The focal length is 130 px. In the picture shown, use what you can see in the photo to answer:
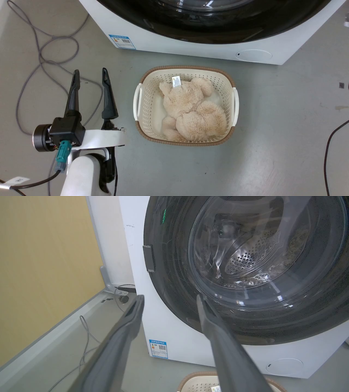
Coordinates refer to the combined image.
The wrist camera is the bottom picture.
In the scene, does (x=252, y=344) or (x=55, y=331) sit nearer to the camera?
(x=252, y=344)

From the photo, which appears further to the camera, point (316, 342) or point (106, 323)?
point (106, 323)

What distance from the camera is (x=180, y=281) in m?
0.343

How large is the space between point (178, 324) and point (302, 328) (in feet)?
1.058

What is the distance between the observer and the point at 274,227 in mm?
290

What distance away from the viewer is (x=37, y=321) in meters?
0.623

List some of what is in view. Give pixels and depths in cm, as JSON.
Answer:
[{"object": "washing machine door", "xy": [245, 264], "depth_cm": 34.4}, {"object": "yellow wall", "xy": [41, 264], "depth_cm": 60.9}]

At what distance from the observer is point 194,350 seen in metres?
0.486

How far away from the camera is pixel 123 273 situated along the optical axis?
1.035 m

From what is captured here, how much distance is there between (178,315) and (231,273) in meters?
0.182

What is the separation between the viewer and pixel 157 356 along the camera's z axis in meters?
0.571

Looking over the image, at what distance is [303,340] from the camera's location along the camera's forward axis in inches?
14.44

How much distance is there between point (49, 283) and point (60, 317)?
0.211 m

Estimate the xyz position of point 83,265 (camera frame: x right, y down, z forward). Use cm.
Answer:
(-56.7, -16.3, 83.1)

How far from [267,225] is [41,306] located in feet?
3.150

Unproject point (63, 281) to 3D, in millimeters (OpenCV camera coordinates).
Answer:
(-610, -55, 724)

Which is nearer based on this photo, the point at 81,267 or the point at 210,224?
the point at 210,224

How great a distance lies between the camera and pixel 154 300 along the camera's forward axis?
404mm
